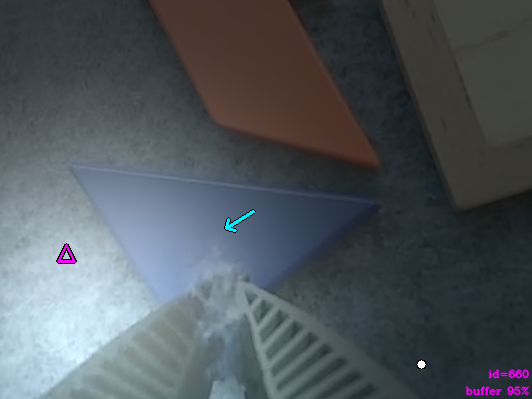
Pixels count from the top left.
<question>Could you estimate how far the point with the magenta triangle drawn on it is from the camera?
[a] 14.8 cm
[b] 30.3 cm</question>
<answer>[a]</answer>
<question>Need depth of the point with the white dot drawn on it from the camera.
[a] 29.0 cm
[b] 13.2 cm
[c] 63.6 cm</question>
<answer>[b]</answer>
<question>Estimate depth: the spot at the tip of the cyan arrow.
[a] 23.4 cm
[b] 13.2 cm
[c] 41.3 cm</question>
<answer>[b]</answer>
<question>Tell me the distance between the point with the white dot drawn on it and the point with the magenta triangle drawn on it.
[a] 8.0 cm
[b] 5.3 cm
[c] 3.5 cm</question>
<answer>[a]</answer>
